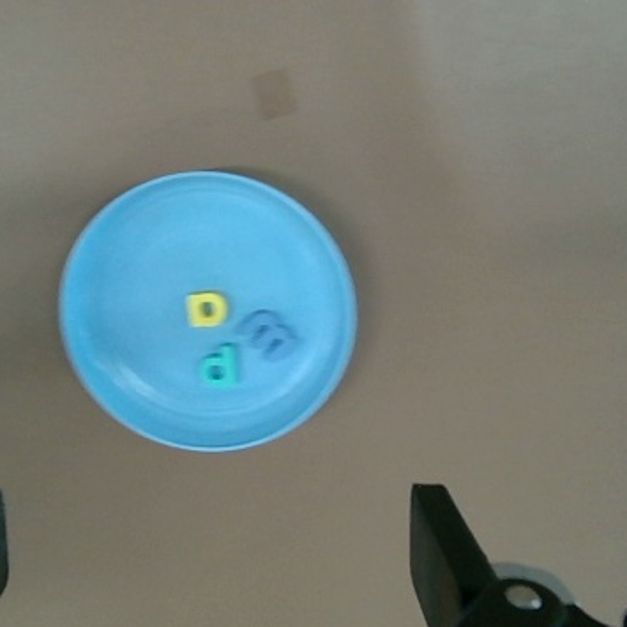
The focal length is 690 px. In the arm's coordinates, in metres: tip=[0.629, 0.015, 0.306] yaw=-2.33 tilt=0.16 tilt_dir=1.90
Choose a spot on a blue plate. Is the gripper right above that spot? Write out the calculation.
Blue plate: pixel (135, 311)
Spot straight below the gripper: (273, 228)
Error right in the picture ≈ -0.098 m
Error up in the picture ≈ -0.058 m
Picture right, in the arm's axes = (cos(yaw), sin(yaw)) = (cos(-2.33), sin(-2.33)) = (-0.688, -0.725)
Picture up, in the arm's axes = (-sin(yaw), cos(yaw)) = (0.725, -0.688)
Move = error right × picture right + error up × picture up = -0.098 × (-0.688, -0.725) + (-0.058) × (0.725, -0.688) = (0.025, 0.111) m
New position = tip + move = (0.629, 0.015) + (0.025, 0.111) = (0.654, 0.126) m
Length of the move = √(0.025² + 0.111²) = 0.114 m
Lined up (within 0.02 m)? 0.114 ≥ 0.02, so no
